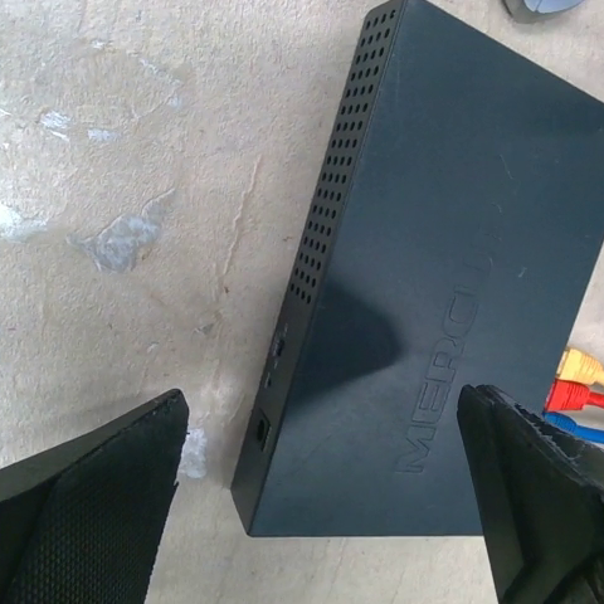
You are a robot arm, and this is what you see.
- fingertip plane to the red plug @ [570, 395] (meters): 0.04
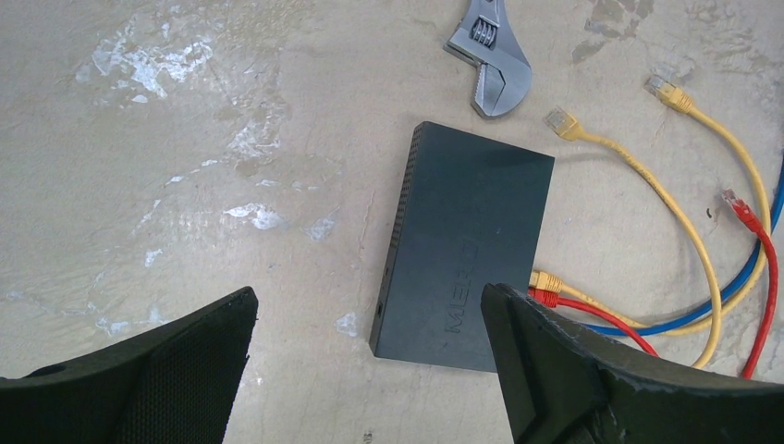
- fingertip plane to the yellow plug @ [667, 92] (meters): 0.21
